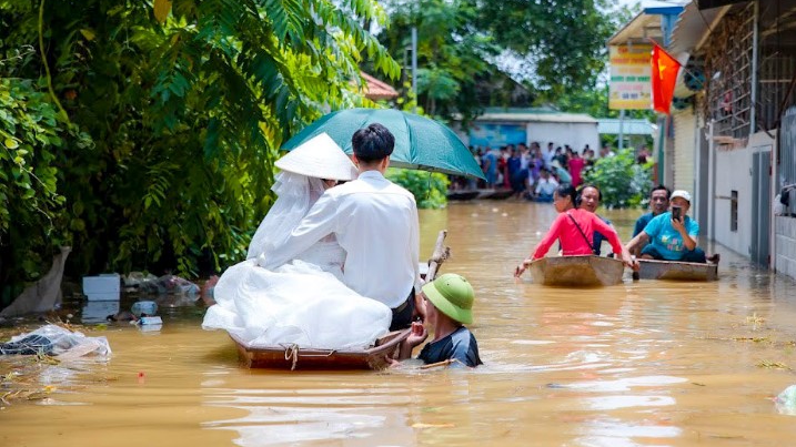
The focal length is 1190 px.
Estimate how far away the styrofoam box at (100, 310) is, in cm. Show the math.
Opposite edges: (81, 311), (119, 310)
Real size ≈ 35.9 cm
Size in the image = √((119 − 81)² + (311 − 310)²) = 38 px
Depth = focal length × real size ÷ size in the image = 1190 × 35.9 ÷ 38 = 1124.2 cm
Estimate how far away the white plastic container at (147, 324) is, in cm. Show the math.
Opposite edges: (136, 323), (162, 323)
Real size ≈ 22.6 cm
Size in the image = 162 − 136 = 26 px
Depth = focal length × real size ÷ size in the image = 1190 × 22.6 ÷ 26 = 1034.4 cm
